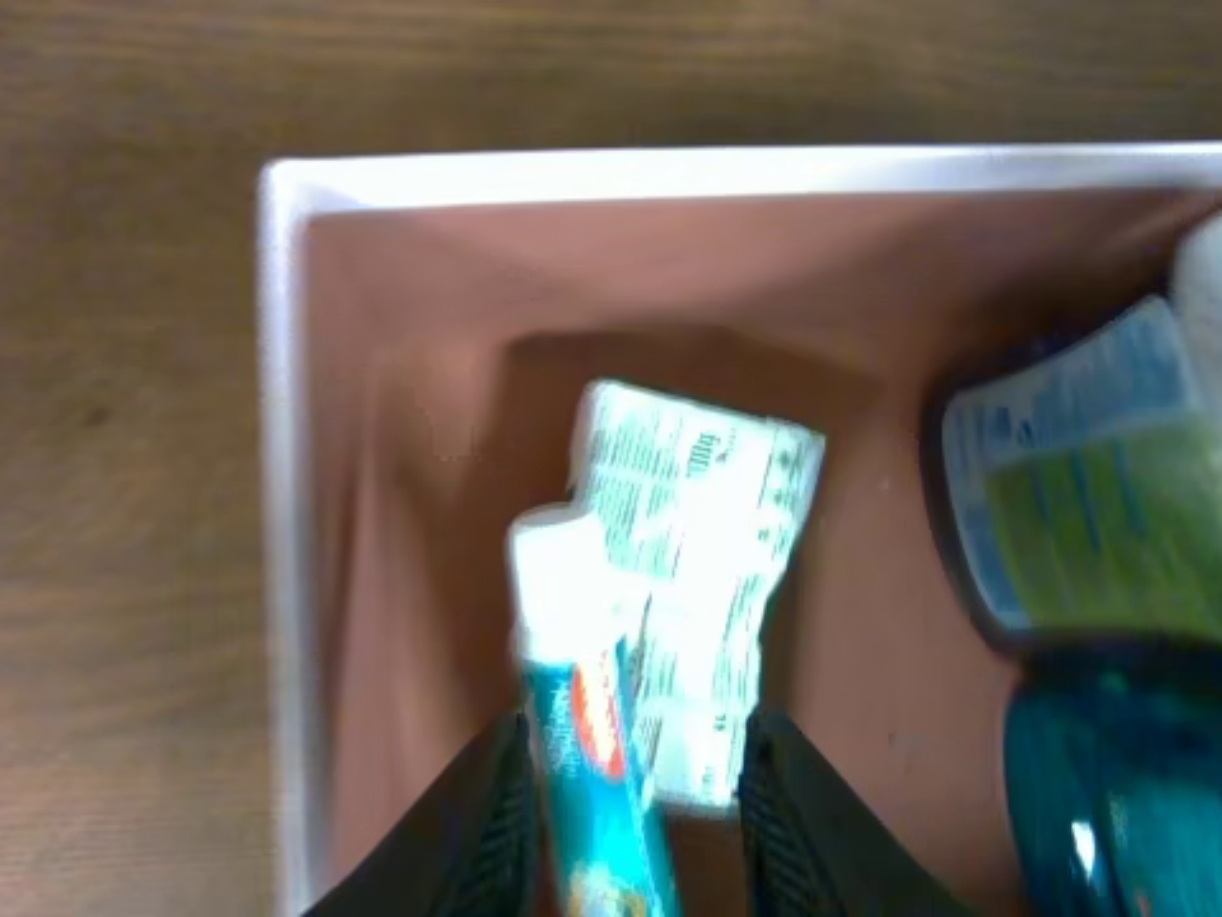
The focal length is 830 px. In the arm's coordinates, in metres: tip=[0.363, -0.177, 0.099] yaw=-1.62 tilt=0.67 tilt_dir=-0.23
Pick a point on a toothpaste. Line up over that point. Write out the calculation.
Toothpaste: at (612, 867)
Where the gripper would land: (606, 719)
Gap right in the picture ≈ 0.001 m
Gap up in the picture ≈ -0.022 m
Picture right, in the arm's axes = (cos(yaw), sin(yaw)) = (cos(-1.62), sin(-1.62)) = (-0.049, -0.999)
Picture up, in the arm's axes = (-sin(yaw), cos(yaw)) = (0.999, -0.049)
Move = gap right * picture right + gap up * picture up = 0.001 * (-0.049, -0.999) + (-0.022) * (0.999, -0.049) = (-0.022, 0.000) m
Target = tip + move = (0.363, -0.177) + (-0.022, 0.000) = (0.341, -0.177) m
Length of the move = sqrt((-0.022)^2 + 0.000^2) = 0.022 m
Lined up before moving (within 0.02 m)? 0.022 >= 0.02, so no
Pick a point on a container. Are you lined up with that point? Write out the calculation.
Container: at (772, 281)
Where the gripper would land: (606, 719)
Gap right in the picture ≈ 0.038 m
Gap up in the picture ≈ 0.091 m
Picture right, in the arm's axes = (cos(yaw), sin(yaw)) = (cos(-1.62), sin(-1.62)) = (-0.049, -0.999)
Picture up, in the arm's axes = (-sin(yaw), cos(yaw)) = (0.999, -0.049)
Move = gap right * picture right + gap up * picture up = 0.038 * (-0.049, -0.999) + 0.091 * (0.999, -0.049) = (0.089, -0.042) m
Target = tip + move = (0.363, -0.177) + (0.089, -0.042) = (0.452, -0.219) m
Length of the move = sqrt(0.089^2 + (-0.042)^2) = 0.098 m
Lined up (within 0.02 m)? 0.098 >= 0.02, so no
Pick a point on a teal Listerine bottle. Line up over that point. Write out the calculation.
Teal Listerine bottle: at (1195, 811)
Where the gripper would land: (606, 719)
Gap right in the picture ≈ 0.114 m
Gap up in the picture ≈ -0.018 m
Picture right, in the arm's axes = (cos(yaw), sin(yaw)) = (cos(-1.62), sin(-1.62)) = (-0.049, -0.999)
Picture up, in the arm's axes = (-sin(yaw), cos(yaw)) = (0.999, -0.049)
Move = gap right * picture right + gap up * picture up = 0.114 * (-0.049, -0.999) + (-0.018) * (0.999, -0.049) = (-0.024, -0.113) m
Target = tip + move = (0.363, -0.177) + (-0.024, -0.113) = (0.339, -0.290) m
Length of the move = sqrt((-0.024)^2 + (-0.113)^2) = 0.116 m
Lined up before moving (within 0.02 m)? 0.116 >= 0.02, so no
